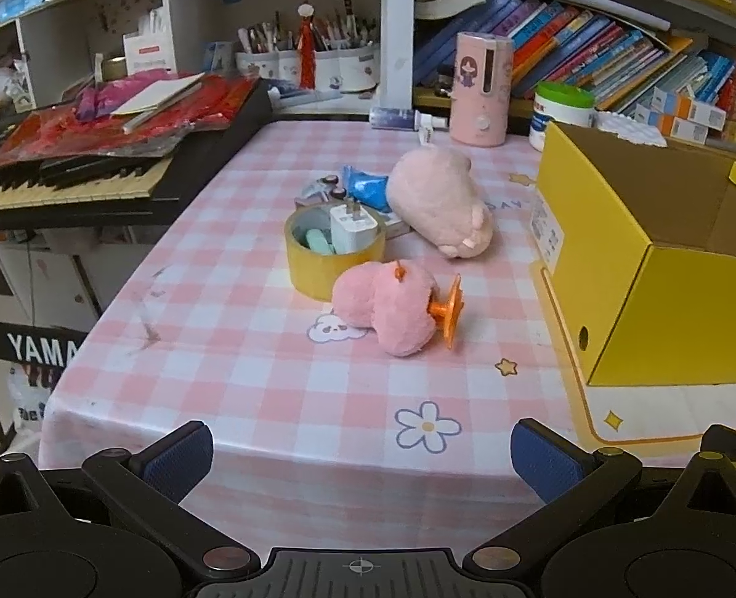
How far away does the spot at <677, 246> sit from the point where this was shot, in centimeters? 44.8 centimeters
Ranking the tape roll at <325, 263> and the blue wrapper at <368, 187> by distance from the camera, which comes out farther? the blue wrapper
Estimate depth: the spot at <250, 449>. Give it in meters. 0.261 meters
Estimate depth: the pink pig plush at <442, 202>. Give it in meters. 0.379 meters
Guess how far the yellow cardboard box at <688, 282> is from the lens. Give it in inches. 9.2 inches
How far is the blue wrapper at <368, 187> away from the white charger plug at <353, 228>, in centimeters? 9.4 centimeters
